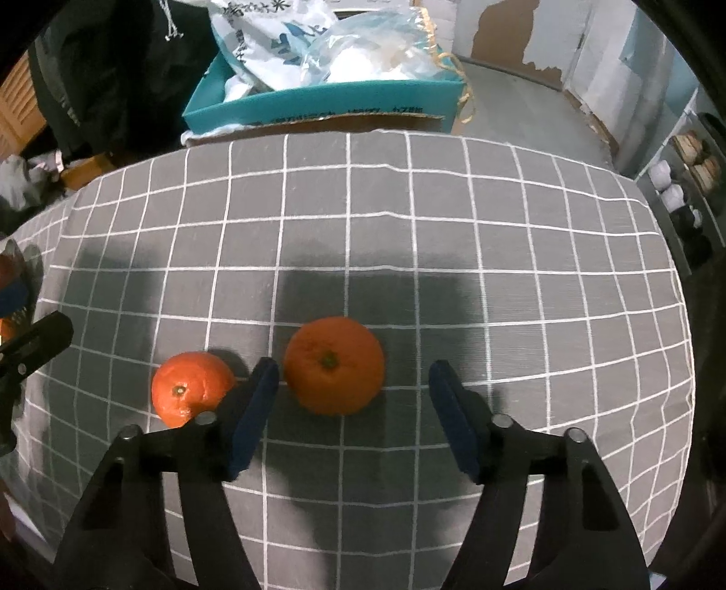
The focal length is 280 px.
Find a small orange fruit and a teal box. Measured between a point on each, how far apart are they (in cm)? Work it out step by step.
Small orange fruit: pixel (334, 363), depth ≈ 10.5 cm
Teal box: pixel (427, 97), depth ≈ 26.0 cm
Offset in the image plane ≈ 27.3 cm
Depth offset = 26.0 − 10.5 = 15.5 cm
Distance = √(offset in the image plane² + depth offset²) = √(27.3² + 15.5²) = 31.4 cm
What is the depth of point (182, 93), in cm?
36.1
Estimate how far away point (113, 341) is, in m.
0.14
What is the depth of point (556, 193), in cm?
15.4
